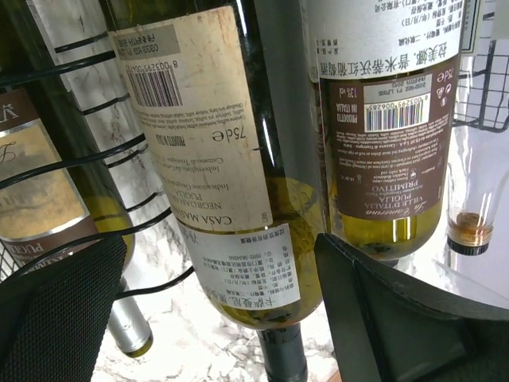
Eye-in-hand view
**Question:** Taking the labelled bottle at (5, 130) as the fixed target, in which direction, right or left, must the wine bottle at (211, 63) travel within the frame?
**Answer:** left

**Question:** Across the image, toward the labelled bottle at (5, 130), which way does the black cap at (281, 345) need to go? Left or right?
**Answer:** left

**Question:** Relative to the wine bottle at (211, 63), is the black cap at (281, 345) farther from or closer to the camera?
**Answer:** farther

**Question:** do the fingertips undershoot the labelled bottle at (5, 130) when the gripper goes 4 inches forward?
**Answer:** No

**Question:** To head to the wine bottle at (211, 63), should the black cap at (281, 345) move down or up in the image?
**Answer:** up

